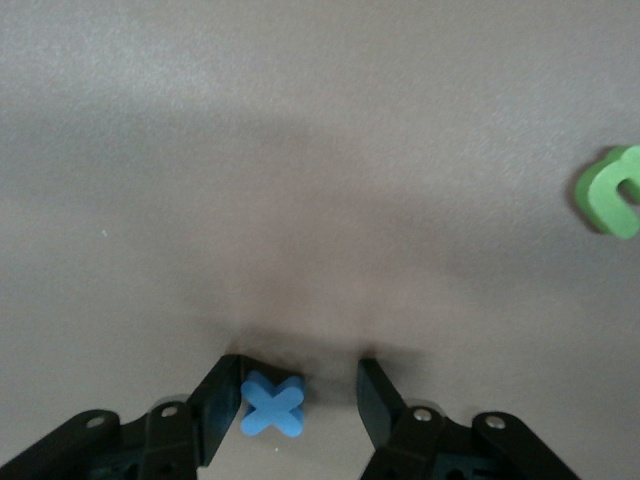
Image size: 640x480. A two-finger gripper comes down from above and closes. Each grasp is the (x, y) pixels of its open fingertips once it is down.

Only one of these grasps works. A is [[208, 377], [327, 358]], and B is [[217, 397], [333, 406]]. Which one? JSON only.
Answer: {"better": "B", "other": "slips"}

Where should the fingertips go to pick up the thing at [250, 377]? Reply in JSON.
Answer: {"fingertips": [[218, 400], [331, 403]]}

